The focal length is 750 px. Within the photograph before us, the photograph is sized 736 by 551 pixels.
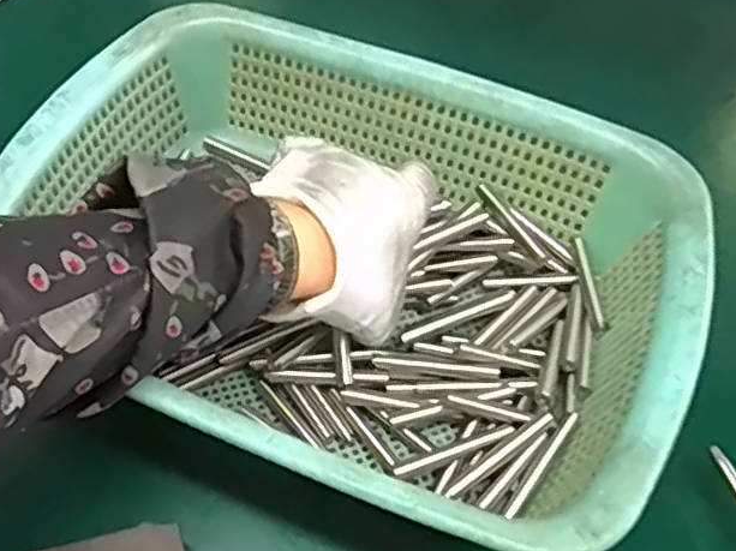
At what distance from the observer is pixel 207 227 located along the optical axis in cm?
25.0

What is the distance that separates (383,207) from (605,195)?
0.406 ft

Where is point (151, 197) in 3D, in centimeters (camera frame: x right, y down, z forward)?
(-7.4, -2.6, 24.8)

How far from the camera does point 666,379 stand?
0.29m

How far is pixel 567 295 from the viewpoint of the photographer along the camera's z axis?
1.287 feet

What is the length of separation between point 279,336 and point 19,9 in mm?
359

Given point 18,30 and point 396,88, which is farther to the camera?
point 18,30

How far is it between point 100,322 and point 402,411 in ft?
0.51

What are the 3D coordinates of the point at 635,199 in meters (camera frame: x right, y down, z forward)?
(0.125, -0.034, 0.378)

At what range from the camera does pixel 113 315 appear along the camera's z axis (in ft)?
0.77

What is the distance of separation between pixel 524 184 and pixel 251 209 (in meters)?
0.19

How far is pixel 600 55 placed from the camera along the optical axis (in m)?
0.77

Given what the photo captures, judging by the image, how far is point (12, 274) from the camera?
8.33 inches

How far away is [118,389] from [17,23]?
39.7cm

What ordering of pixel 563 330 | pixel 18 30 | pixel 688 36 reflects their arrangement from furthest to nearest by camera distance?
1. pixel 688 36
2. pixel 18 30
3. pixel 563 330

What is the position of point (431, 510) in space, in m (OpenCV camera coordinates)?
(0.021, 0.080, 0.250)

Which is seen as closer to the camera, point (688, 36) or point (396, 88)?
point (396, 88)

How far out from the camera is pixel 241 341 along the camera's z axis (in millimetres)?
350

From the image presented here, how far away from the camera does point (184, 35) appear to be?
39.9cm

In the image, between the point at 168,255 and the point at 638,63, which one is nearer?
the point at 168,255

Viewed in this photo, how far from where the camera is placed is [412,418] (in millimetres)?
335

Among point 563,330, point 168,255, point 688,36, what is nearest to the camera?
point 168,255

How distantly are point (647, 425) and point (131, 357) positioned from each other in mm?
186
